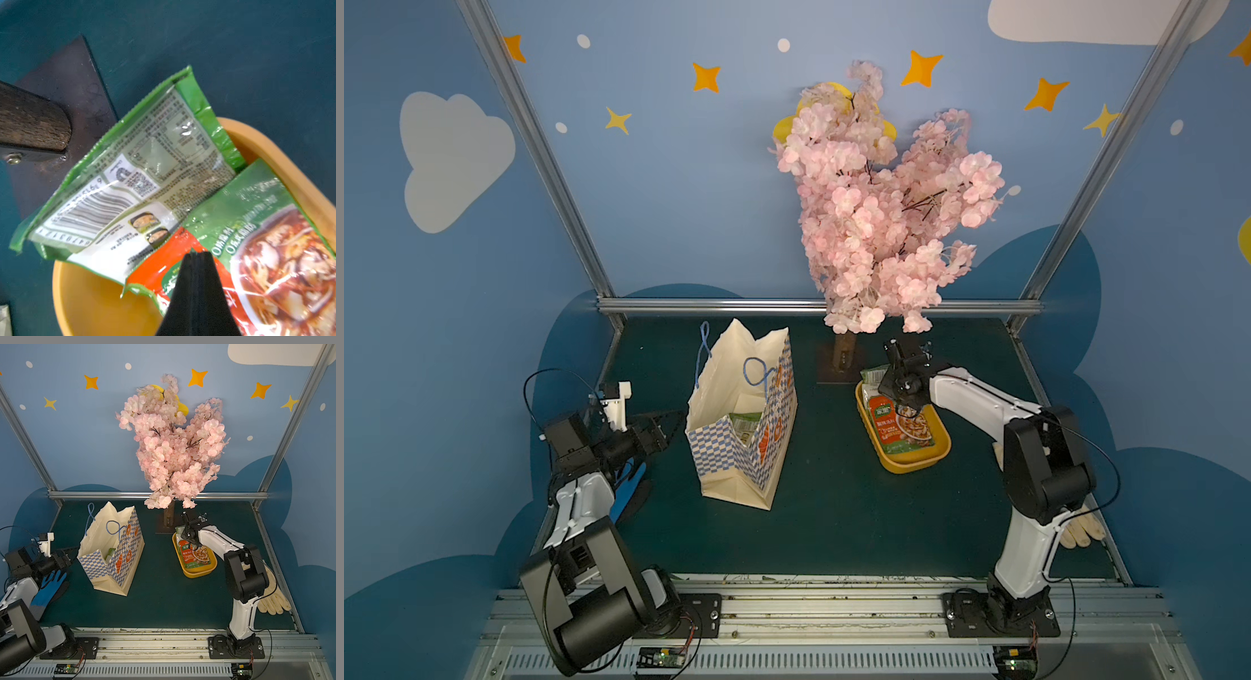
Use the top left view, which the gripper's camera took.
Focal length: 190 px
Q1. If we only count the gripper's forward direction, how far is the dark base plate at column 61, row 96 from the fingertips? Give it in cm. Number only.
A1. 15

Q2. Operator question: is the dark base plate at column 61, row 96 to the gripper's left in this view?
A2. Yes

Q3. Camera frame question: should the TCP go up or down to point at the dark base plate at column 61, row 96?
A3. up

